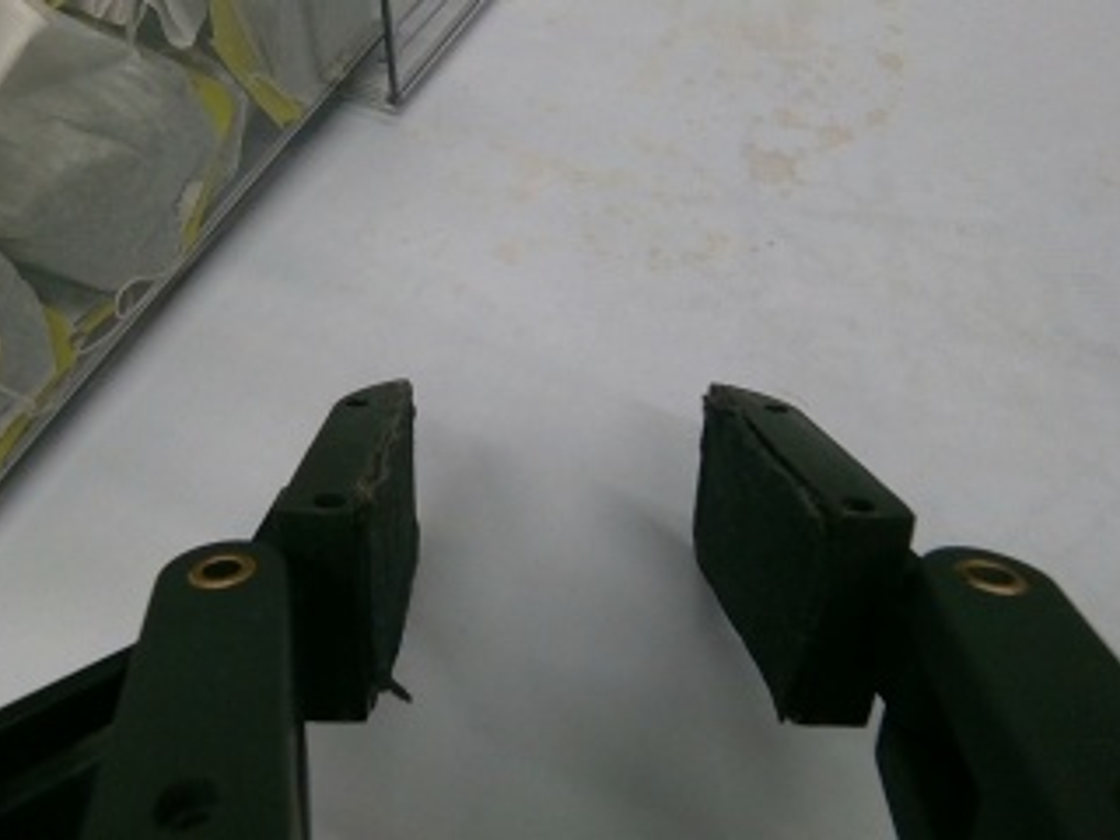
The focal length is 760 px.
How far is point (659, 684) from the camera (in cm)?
10.4
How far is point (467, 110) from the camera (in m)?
0.166
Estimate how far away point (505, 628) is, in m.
0.108
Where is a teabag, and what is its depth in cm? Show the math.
Pixel: (71, 176)
Edge pixels: (28, 265), (164, 61)
Apparent size = √((164 − 28)² + (265 − 61)²) = 245 px
Real size ≈ 3.7 cm
Depth = focal length × real size ÷ apparent size = 760 × 3.7 ÷ 245 = 11.5 cm
